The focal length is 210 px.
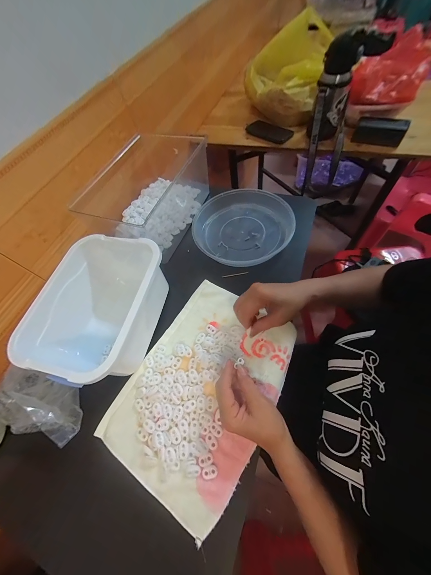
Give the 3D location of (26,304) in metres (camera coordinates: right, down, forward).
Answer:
(-0.390, 0.035, 0.436)

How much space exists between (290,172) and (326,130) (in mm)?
1590

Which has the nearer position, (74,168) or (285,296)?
(285,296)

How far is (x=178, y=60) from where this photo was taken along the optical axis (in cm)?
91.3

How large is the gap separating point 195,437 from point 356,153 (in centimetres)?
88.9

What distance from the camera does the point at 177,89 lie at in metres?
1.056

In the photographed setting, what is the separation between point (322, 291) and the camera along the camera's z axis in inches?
13.62

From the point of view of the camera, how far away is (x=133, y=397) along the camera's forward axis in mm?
374

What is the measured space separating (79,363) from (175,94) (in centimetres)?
132.3

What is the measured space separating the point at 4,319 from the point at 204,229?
44.1cm

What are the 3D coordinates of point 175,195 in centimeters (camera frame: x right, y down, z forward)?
(-11.8, -26.8, 61.5)

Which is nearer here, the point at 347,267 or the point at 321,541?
the point at 321,541

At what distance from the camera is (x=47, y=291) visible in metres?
0.380

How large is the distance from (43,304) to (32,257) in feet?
0.408

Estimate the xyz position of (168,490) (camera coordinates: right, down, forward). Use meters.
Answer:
(-0.067, 0.292, 0.304)

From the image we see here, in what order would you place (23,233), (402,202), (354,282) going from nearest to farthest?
1. (354,282)
2. (23,233)
3. (402,202)

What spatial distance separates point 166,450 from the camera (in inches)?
12.58

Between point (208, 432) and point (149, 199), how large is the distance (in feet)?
1.861

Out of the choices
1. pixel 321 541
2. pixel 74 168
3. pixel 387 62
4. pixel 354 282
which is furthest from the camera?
pixel 387 62

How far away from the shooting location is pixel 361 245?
3.840ft

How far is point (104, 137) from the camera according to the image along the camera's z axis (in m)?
0.507

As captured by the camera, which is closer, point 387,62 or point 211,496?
point 211,496

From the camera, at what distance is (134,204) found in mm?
583
